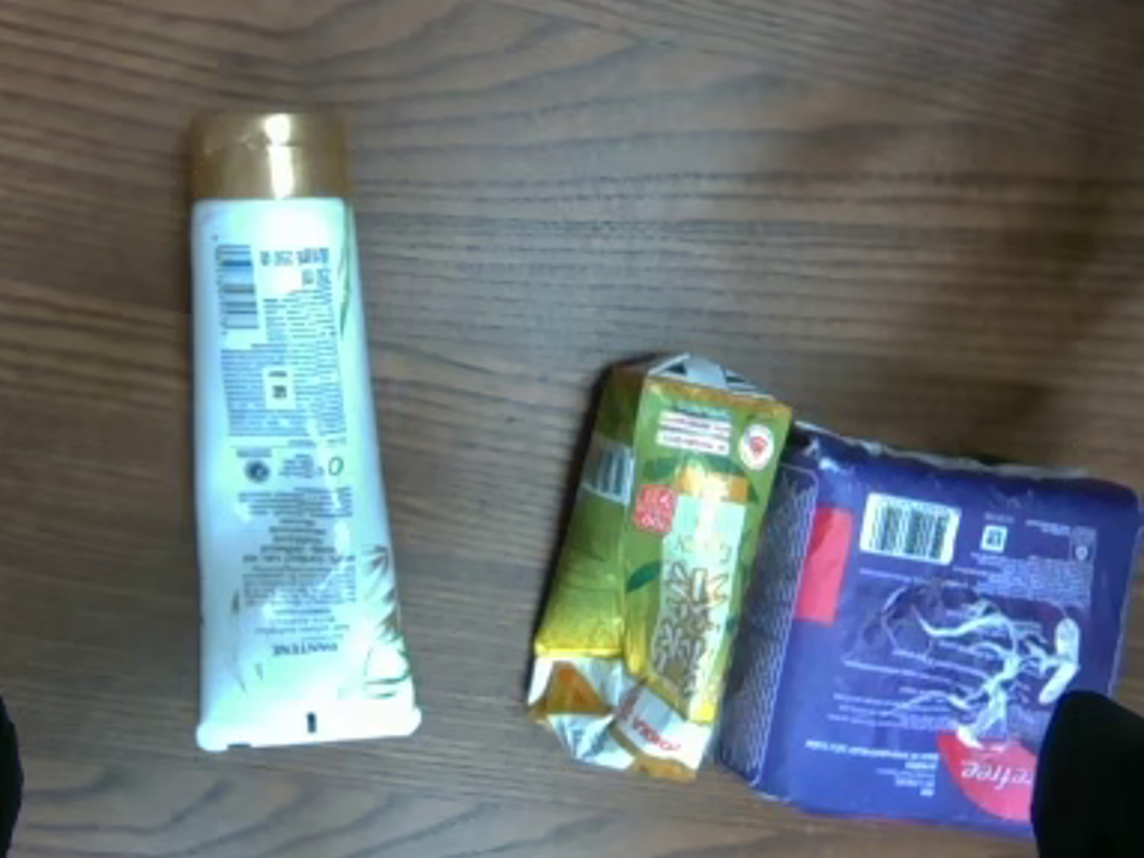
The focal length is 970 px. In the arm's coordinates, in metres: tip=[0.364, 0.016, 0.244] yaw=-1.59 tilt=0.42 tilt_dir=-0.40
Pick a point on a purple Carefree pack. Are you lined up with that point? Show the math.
Purple Carefree pack: pixel (945, 566)
Spot straight below the gripper: (389, 449)
Gap right in the picture ≈ 0.178 m
Gap up in the picture ≈ -0.034 m
Picture right, in the arm's axes = (cos(yaw), sin(yaw)) = (cos(-1.59), sin(-1.59)) = (-0.019, -1.000)
Picture up, in the arm's axes = (-sin(yaw), cos(yaw)) = (1.000, -0.019)
Move = gap right × picture right + gap up × picture up = 0.178 × (-0.019, -1.000) + (-0.034) × (1.000, -0.019) = (-0.037, -0.177) m
New position = tip + move = (0.364, 0.016) + (-0.037, -0.177) = (0.327, -0.161) m
Length of the move = √((-0.037)² + (-0.177)²) = 0.181 m
Lined up (within 0.02 m)? 0.181 ≥ 0.02, so no
